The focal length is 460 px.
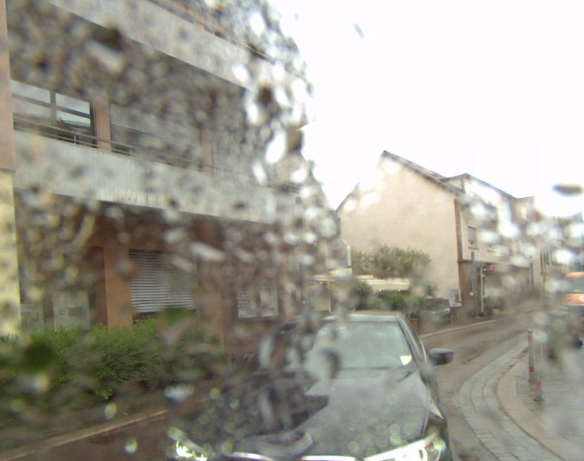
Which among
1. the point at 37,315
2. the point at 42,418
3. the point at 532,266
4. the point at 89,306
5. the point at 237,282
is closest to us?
the point at 42,418

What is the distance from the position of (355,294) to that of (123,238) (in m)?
10.2

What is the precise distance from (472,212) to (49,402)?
91.2 ft

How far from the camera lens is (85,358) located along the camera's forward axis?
6161mm

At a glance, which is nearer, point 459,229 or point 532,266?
point 459,229

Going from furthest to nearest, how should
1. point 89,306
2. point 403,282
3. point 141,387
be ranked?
point 403,282
point 89,306
point 141,387

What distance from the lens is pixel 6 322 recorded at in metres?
6.36

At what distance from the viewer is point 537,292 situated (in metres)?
42.3

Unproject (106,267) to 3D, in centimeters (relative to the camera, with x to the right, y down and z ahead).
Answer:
(-428, 89, 1046)

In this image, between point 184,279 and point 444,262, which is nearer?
point 184,279

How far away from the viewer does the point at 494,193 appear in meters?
33.1

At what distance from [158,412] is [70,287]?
3939mm

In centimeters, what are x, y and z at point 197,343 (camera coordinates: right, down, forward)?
(-169, 203, 787)

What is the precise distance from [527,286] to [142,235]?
35.4 meters

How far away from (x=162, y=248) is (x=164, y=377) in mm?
4806

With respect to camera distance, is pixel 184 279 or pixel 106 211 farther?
pixel 184 279

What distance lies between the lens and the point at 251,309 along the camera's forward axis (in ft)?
45.0

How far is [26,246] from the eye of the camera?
9237 mm

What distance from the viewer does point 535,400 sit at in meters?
6.11

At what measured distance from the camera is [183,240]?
1226 centimetres

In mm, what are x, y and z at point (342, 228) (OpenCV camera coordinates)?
(3569, -19, 33167)

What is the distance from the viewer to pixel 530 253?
4306 cm

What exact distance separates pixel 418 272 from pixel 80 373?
1008 inches
